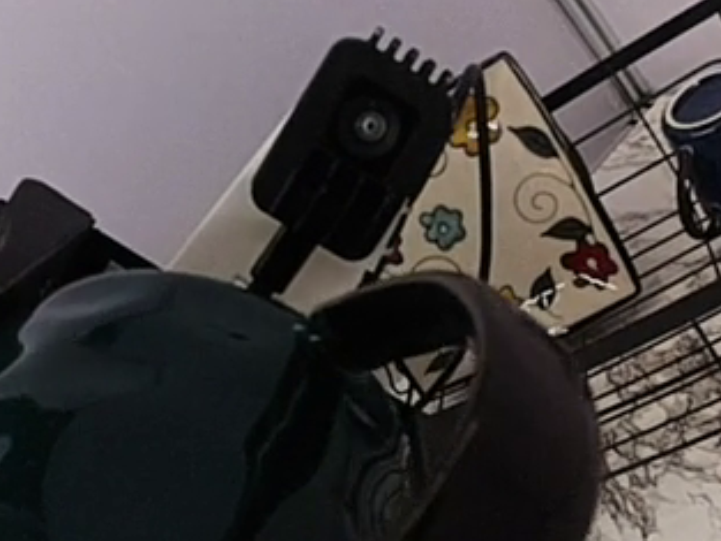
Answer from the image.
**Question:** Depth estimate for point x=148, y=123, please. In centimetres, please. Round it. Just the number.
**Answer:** 72

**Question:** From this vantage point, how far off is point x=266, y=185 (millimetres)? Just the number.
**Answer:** 198

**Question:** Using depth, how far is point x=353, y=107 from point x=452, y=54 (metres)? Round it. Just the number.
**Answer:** 0.66

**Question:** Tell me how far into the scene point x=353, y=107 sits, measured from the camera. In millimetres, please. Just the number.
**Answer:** 192

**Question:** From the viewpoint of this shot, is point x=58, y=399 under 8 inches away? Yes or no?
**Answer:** Yes.

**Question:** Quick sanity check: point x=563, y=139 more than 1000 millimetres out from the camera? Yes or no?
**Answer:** No.

